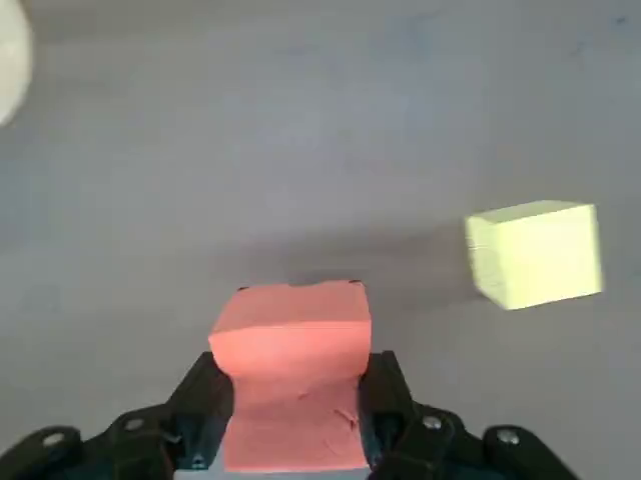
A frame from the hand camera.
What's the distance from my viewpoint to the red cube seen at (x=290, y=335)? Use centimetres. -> 12.6 cm.
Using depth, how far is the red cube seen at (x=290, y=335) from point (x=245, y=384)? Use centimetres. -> 2.4 cm.
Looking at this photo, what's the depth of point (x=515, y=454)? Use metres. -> 0.086 m.
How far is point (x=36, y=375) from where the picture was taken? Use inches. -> 13.2 in.
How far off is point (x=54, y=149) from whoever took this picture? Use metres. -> 0.307 m.
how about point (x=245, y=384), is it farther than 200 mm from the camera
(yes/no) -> No.
